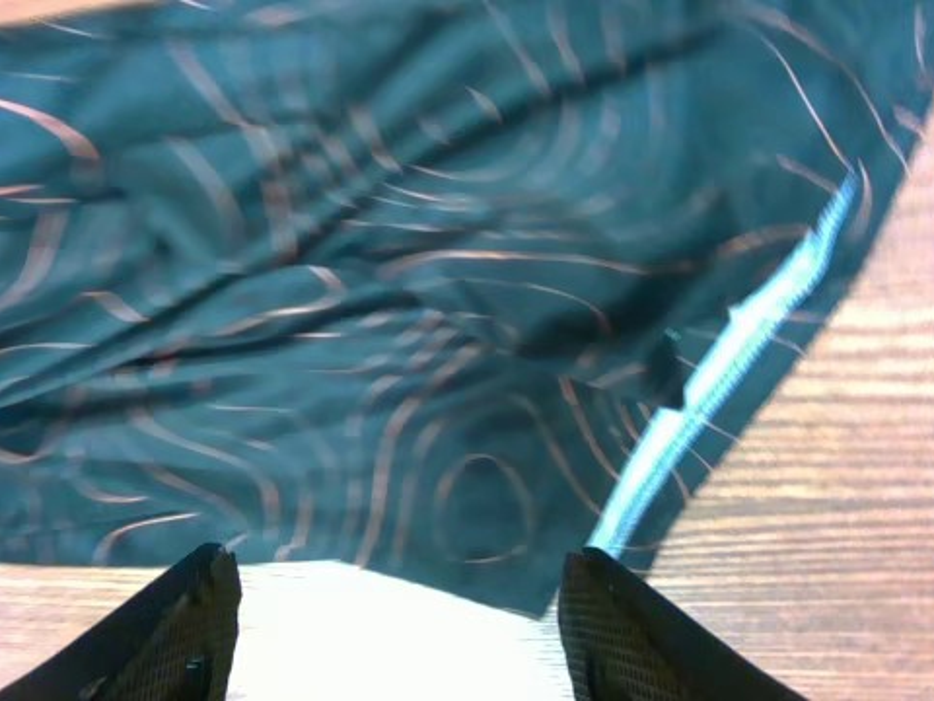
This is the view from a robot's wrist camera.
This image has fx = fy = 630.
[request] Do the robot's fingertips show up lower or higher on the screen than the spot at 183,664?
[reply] higher
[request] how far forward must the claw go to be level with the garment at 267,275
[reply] 182 mm
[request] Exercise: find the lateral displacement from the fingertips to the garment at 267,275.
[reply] 56 mm to the left
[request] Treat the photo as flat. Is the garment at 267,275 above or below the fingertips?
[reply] above
